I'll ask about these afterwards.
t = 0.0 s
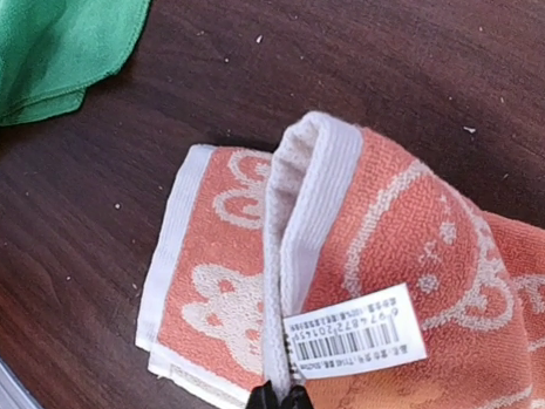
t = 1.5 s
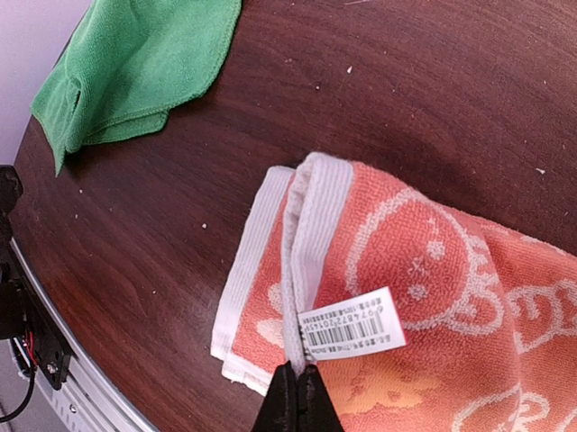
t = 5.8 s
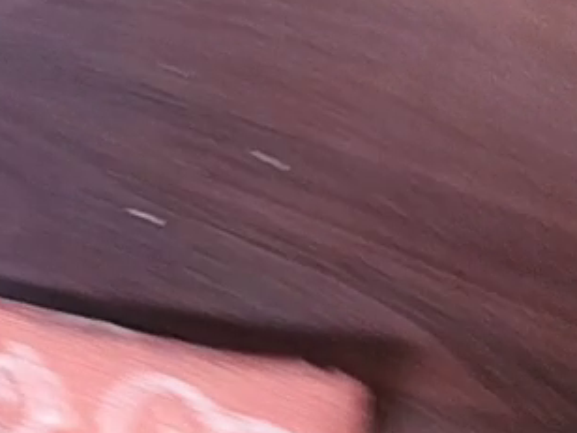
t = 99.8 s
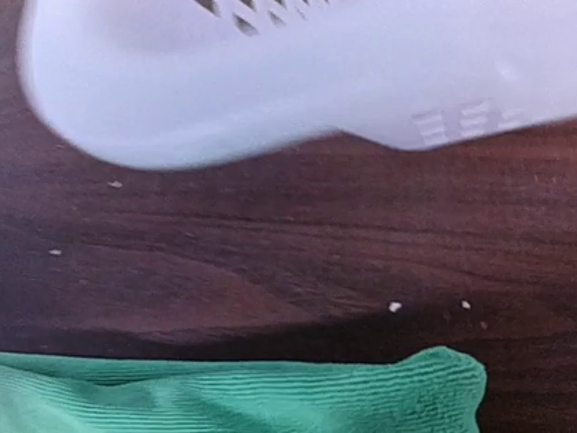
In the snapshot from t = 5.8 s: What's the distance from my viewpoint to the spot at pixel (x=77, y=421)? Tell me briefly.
187 millimetres or so.
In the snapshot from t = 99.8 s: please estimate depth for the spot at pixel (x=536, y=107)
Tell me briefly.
Looks like 129 millimetres.
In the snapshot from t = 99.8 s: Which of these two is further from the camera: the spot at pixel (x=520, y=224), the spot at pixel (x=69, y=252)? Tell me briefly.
The spot at pixel (x=69, y=252) lies farther out.
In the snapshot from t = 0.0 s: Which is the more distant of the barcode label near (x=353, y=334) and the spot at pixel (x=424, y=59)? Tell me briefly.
The farther one is the spot at pixel (x=424, y=59).
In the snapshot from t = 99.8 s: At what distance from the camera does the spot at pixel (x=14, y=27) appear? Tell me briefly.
291 millimetres, roughly.
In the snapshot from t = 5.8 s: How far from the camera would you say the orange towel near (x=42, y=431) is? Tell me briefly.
Looks like 191 millimetres.
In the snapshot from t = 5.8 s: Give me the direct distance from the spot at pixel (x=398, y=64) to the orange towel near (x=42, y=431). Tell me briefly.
Roughly 168 millimetres in a straight line.
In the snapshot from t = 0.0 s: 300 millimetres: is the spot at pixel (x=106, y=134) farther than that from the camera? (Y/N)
N
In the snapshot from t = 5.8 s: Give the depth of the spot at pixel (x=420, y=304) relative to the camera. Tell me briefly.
Maybe 184 millimetres.
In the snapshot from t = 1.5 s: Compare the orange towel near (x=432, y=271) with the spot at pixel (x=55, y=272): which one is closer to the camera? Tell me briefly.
The orange towel near (x=432, y=271), by the look of it.
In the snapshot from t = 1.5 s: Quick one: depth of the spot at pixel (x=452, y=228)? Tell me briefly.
Approximately 91 millimetres.
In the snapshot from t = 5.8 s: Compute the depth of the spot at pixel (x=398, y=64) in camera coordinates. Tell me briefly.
Around 202 millimetres.
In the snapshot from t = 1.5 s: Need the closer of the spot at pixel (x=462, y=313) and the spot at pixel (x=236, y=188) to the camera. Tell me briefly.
Should be the spot at pixel (x=462, y=313).
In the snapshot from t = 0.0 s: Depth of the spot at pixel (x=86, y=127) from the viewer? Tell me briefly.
Depth: 241 millimetres.
